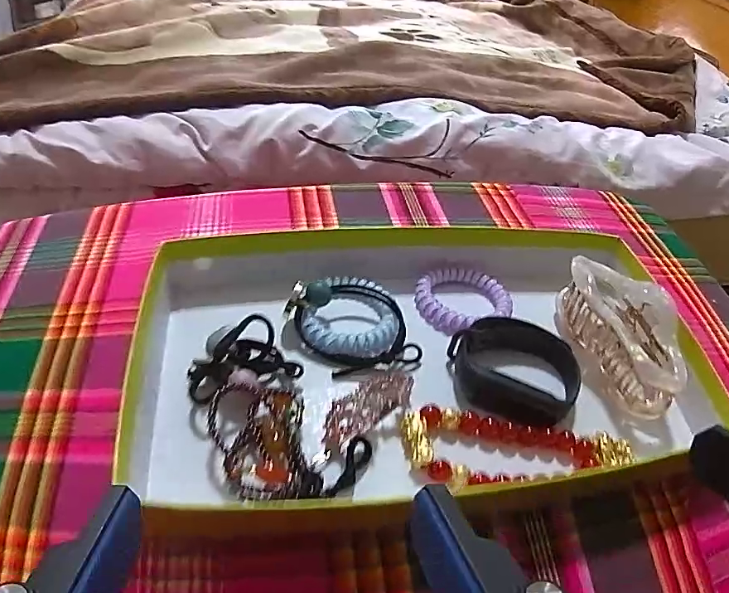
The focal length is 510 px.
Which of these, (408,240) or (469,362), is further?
(408,240)

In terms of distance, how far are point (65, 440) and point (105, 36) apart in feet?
2.760

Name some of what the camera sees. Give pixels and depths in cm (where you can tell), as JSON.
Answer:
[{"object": "blue coil tie", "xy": [345, 343]}, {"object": "green-rimmed white tray", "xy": [137, 376], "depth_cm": 19.3}, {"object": "purple coil tie", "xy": [427, 298]}, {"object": "black band", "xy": [510, 405]}]

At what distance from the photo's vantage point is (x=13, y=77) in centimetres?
61.4

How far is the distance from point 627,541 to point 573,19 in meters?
1.651

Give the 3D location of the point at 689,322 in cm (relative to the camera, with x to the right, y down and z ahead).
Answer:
(22.8, 1.0, 30.2)

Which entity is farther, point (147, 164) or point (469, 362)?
point (147, 164)

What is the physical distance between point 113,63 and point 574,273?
0.799 m

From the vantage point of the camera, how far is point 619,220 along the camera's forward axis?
0.390 m

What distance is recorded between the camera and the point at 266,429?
195mm

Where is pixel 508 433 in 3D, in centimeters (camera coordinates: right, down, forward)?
(6.4, 5.7, 21.1)

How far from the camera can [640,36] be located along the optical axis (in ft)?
3.897

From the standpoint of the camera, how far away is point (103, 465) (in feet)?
0.607

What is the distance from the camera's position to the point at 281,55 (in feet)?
2.626

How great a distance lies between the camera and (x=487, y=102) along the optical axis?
0.731 m

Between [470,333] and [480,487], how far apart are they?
0.089 meters

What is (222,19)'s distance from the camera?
0.931m

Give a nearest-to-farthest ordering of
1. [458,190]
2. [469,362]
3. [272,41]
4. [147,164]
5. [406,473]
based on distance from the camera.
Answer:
[406,473] → [469,362] → [458,190] → [147,164] → [272,41]
